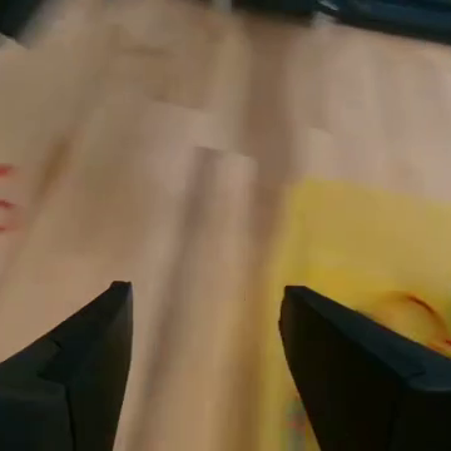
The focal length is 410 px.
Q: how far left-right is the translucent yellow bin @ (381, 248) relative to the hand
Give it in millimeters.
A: right: 128 mm
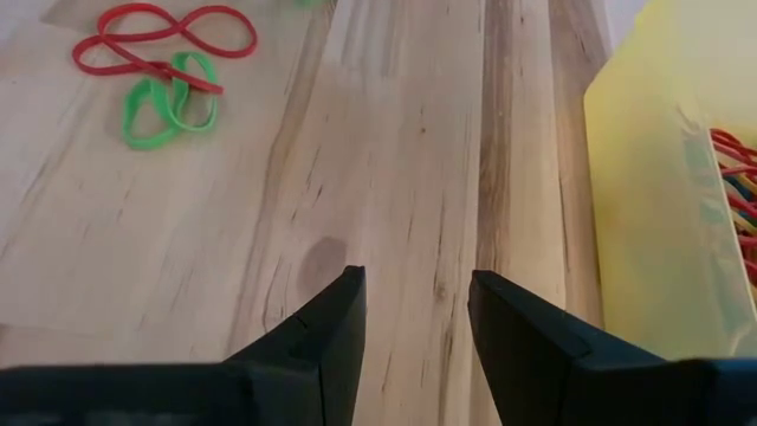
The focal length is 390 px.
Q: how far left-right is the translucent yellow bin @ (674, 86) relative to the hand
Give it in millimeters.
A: right: 105 mm
